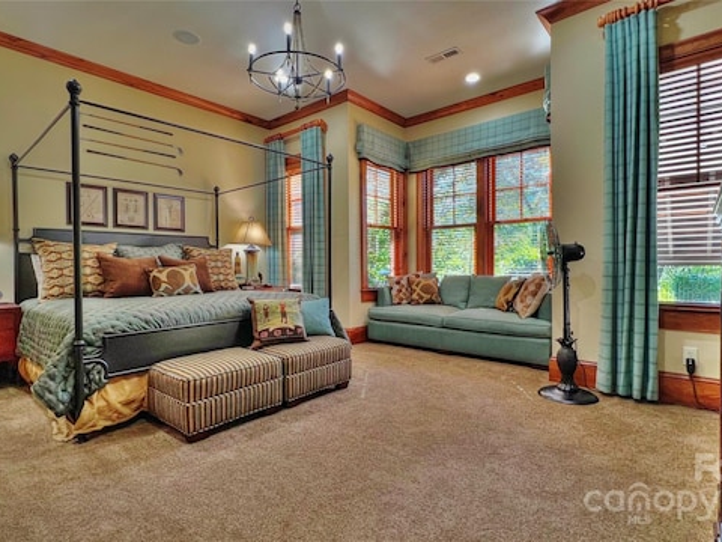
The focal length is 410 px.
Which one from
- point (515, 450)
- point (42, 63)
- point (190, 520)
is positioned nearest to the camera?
point (190, 520)

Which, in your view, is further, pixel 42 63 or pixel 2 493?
pixel 42 63

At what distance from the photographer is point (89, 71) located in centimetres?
404

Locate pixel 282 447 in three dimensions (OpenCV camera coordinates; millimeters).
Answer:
(-411, 926, 2157)

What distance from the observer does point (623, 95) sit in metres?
2.81

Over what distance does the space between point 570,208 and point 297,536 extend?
291 centimetres

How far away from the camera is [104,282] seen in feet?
11.5

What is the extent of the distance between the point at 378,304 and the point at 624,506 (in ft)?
11.7

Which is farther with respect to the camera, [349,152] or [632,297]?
[349,152]

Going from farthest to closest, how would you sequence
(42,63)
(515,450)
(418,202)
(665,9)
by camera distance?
1. (418,202)
2. (42,63)
3. (665,9)
4. (515,450)

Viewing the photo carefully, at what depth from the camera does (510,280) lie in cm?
437

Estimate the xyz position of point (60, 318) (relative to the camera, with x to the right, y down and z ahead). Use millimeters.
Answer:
(-1843, 292, 2560)

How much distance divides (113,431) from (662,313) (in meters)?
3.58

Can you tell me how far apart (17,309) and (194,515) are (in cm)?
266

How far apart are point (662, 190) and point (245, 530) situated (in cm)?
321

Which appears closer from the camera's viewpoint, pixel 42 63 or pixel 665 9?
pixel 665 9

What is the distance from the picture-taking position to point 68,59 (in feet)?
12.7

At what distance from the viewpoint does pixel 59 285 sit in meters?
3.32

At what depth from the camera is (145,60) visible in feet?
13.1

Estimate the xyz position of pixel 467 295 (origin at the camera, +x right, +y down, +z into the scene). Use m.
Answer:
(1.22, 0.29, 4.69)

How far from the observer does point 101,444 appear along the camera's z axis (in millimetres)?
2215

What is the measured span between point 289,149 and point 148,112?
1.69m

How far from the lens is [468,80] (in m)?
4.32
